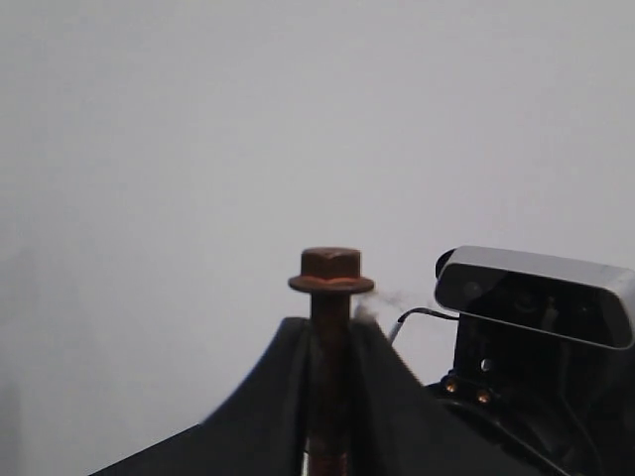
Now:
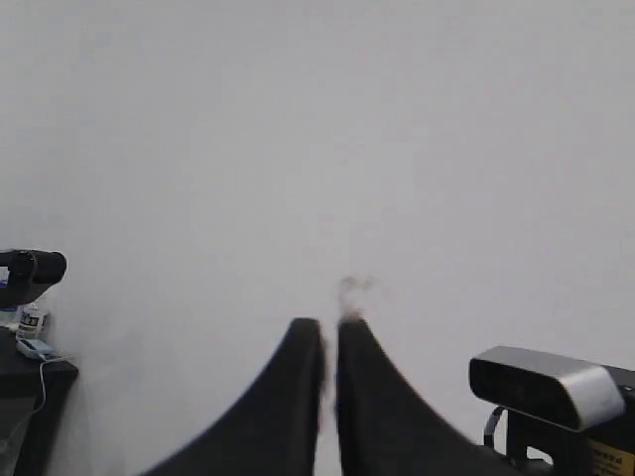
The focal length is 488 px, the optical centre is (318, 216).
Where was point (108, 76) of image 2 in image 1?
out of view
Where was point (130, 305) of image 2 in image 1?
[19, 224]
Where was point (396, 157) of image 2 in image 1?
[323, 69]
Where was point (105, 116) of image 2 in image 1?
out of view
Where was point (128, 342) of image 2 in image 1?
[18, 264]
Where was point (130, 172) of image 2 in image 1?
[14, 69]
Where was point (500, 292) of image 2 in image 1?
[420, 214]
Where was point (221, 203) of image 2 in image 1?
[125, 111]
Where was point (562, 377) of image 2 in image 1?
moved
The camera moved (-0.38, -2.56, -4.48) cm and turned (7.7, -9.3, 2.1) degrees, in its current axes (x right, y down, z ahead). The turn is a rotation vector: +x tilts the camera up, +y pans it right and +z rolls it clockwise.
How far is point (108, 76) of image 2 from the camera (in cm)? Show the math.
In image 1: out of view, so can't triangulate
Depth by eye ≈ 103.9 cm
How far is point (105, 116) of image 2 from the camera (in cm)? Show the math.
In image 1: out of view, so can't triangulate
Depth by eye ≈ 103.6 cm
